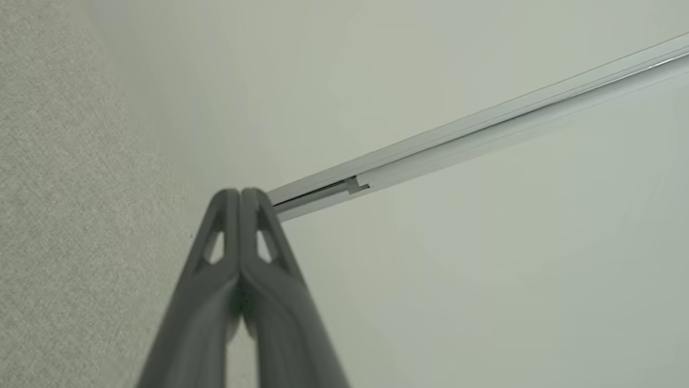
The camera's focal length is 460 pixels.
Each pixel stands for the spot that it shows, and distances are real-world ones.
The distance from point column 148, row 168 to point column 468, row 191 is 49.5cm.
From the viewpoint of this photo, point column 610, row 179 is 70.8cm away.
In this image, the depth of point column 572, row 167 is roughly 70.0cm.
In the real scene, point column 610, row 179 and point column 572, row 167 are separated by 5.5cm, point to point.
